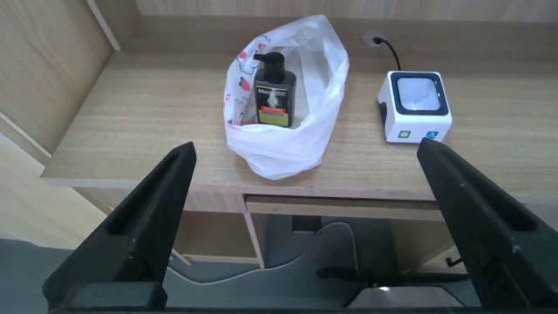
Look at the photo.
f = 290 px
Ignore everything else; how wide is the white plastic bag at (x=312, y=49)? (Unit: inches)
about 7.3 inches
